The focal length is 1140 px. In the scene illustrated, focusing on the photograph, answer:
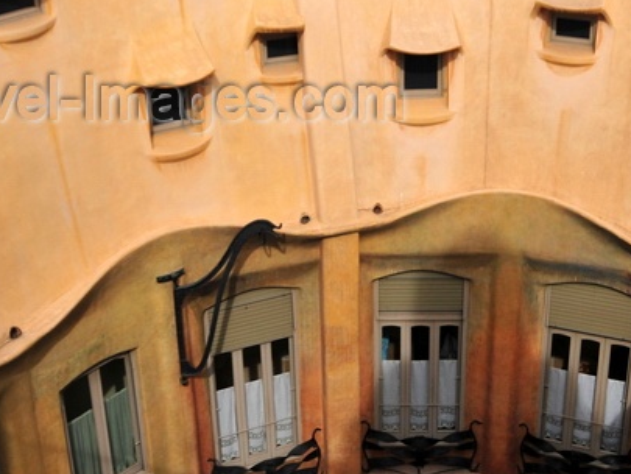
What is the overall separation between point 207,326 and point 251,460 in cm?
337

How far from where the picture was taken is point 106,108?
59.1 ft

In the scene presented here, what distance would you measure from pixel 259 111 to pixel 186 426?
19.1 ft

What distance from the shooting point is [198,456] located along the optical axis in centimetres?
2133

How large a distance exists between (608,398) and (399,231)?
5296 millimetres

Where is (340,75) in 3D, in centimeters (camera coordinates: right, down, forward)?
(44, -283, 2013)

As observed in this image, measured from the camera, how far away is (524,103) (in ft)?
68.2

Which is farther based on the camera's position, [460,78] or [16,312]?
[460,78]

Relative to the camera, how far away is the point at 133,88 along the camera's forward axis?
18208 millimetres

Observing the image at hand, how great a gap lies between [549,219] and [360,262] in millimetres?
3633

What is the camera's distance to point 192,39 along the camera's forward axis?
18594mm

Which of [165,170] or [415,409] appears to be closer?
[165,170]

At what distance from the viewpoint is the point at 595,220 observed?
20.4 m

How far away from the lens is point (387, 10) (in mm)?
20155

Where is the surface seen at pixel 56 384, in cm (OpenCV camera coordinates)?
(-402, 229, 1783)

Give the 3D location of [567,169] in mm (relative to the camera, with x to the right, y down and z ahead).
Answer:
(4623, -1242, 20813)

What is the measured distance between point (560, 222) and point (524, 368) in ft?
11.0

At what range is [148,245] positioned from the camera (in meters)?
18.9

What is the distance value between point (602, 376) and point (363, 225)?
558 centimetres

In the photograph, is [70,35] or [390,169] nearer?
[70,35]

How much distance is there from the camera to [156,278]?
19.2m
